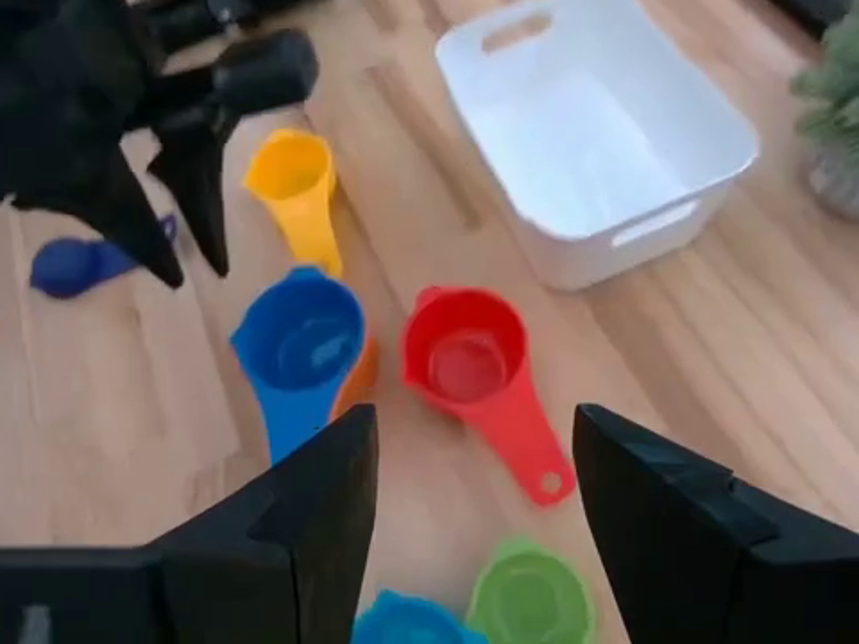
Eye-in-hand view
If I add a logo on one half, which half keeps it off the yellow cup at x=292, y=179, left or right? right
Would pushing the red measuring cup at x=466, y=338 to the right, as seen from the camera, move it toward the blue cup at x=303, y=346? no
If you push the blue cup at x=303, y=346 sideways from its right side, as seen from the camera, does it move toward the gripper or away from the gripper? away from the gripper
Rotate the picture 90 degrees clockwise. Does the red measuring cup at x=466, y=338 end up below or above the yellow cup at x=292, y=179? below
